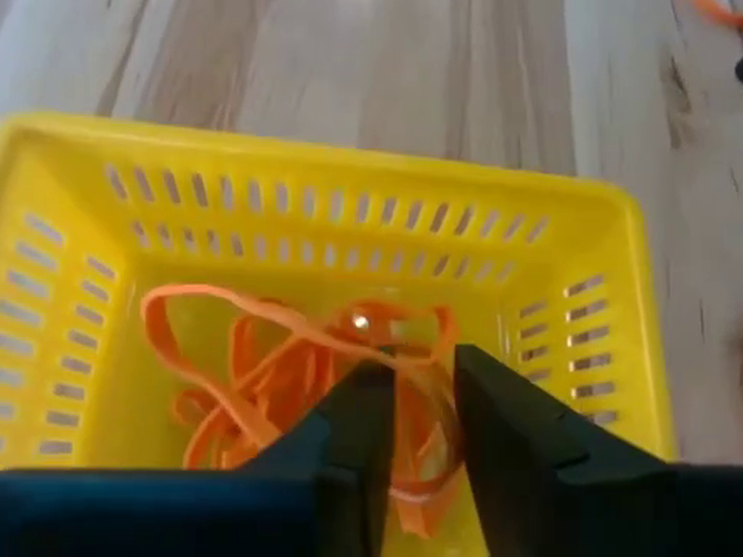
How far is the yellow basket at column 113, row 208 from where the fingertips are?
94 millimetres
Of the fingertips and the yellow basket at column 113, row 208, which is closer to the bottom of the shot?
the fingertips
